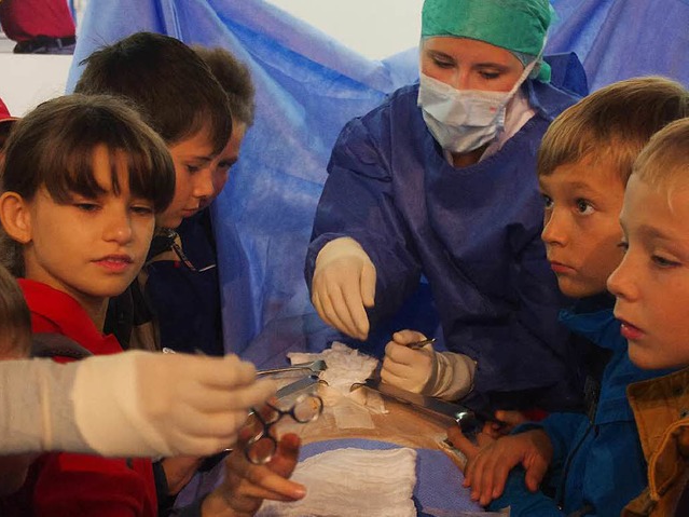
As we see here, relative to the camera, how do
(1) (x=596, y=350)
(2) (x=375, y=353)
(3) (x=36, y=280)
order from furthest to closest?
(2) (x=375, y=353) > (1) (x=596, y=350) > (3) (x=36, y=280)

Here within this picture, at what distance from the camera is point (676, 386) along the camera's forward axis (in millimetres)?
1167

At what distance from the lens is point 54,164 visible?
1.26m

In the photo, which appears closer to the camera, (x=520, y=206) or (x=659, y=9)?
(x=520, y=206)

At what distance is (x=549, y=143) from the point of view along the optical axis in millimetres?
1465

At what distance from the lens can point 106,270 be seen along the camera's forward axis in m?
1.28

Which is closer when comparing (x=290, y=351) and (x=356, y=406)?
(x=356, y=406)

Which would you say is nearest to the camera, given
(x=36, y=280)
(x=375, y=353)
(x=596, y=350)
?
(x=36, y=280)

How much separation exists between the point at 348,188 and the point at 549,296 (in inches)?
21.4

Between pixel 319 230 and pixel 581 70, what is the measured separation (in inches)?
29.3

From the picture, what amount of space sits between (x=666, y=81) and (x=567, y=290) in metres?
0.39

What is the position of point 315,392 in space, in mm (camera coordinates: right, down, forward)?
(-55, 251, 1675)

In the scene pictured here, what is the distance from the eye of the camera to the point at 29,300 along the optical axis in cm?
118

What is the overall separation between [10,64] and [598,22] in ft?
7.18

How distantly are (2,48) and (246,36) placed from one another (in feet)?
4.74

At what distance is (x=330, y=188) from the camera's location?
6.90 feet

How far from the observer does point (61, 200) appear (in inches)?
49.5

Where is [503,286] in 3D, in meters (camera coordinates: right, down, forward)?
(0.34, 0.06, 1.91)

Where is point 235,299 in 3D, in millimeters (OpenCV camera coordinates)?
(-266, 100, 2174)

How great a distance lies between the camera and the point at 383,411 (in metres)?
1.75

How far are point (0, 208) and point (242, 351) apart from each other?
94 centimetres

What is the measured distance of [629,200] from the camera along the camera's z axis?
3.71 ft

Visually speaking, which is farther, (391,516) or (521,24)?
(521,24)
